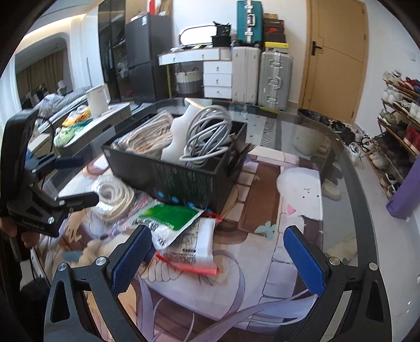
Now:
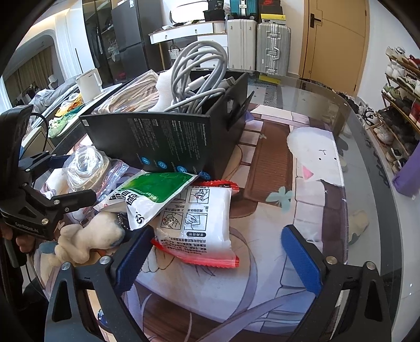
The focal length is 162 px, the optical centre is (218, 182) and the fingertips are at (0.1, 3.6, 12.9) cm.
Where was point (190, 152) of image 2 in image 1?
[199, 194]
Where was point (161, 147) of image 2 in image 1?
[176, 187]
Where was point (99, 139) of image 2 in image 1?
[119, 168]
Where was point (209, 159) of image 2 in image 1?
[213, 198]
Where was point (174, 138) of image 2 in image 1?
[188, 183]
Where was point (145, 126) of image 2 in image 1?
[165, 171]
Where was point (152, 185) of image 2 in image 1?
[168, 216]
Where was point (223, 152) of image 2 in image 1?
[224, 192]
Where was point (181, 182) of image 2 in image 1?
[191, 216]
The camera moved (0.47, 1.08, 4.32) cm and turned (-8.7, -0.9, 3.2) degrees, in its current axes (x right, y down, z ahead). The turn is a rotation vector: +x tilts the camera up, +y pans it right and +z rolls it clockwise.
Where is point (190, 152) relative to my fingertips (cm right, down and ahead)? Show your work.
In image 1: (199, 194)
Lens distortion: too large to triangulate
Estimated depth ≈ 11.6 cm
Right of the camera = (x - centre x) · depth / focal length = (190 - 218) · 11.6 / 162 = -2.0 cm
Down from the camera = (y - centre y) · depth / focal length = (152 - 182) · 11.6 / 162 = -2.1 cm
Offset = (right, down, depth) - fingertips = (-2.0, -2.1, 11.6) - (0.1, 3.6, 12.9) = (-2.1, -5.7, -1.3) cm
Would closing now pinch that exact spot? no
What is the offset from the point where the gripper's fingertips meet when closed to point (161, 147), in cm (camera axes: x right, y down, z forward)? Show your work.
In image 1: (176, 187)
Lens distortion: too large to triangulate
Estimated depth ≈ 12.3 cm
Right of the camera ≈ -4.6 cm
Down from the camera ≈ -2.8 cm
Offset = (right, down, depth) - fingertips = (-4.6, -2.8, 12.3) - (0.1, 3.6, 12.9) = (-4.7, -6.4, -0.6) cm
Would closing now pinch that exact spot? no
